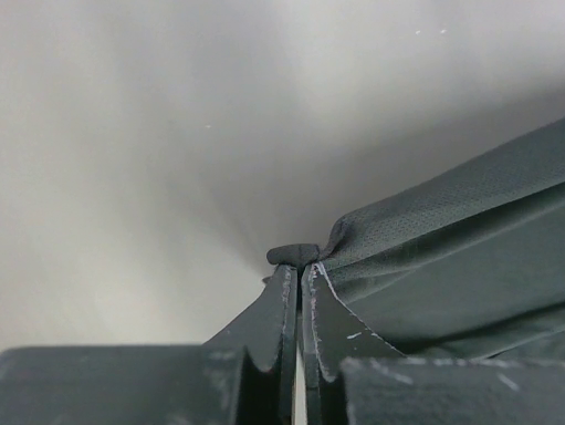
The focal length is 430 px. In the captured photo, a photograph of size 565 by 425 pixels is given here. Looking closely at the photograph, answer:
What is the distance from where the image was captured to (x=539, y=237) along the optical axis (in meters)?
0.262

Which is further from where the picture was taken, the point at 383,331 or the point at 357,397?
the point at 383,331

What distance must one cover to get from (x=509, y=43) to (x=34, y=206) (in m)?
0.302

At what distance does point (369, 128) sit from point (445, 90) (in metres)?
0.050

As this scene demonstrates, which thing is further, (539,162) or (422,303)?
(422,303)

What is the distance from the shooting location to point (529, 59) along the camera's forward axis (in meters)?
0.250

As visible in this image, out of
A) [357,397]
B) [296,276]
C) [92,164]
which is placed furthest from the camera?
[92,164]

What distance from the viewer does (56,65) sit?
0.843 ft

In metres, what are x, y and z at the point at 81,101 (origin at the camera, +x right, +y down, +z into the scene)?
(-0.119, -0.066, 0.259)

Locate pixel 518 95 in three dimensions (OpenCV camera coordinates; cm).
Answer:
(14.1, -7.0, 25.3)

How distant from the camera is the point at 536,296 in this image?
10.64 inches

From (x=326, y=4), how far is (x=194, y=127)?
4.13 inches

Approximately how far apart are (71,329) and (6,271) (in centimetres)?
5.4

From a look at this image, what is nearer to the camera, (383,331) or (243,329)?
(243,329)

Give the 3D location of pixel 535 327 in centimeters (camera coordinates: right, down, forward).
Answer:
(16.4, 7.4, 27.0)

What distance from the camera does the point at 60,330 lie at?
0.281m

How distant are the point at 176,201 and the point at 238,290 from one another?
0.221 ft

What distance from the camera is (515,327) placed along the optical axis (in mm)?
272

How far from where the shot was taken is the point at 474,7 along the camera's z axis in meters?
0.247

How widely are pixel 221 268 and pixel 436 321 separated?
0.466 ft

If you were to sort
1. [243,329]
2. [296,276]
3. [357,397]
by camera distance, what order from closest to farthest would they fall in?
[357,397]
[243,329]
[296,276]

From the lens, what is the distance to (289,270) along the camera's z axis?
13.4 cm

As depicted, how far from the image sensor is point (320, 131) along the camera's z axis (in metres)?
0.259
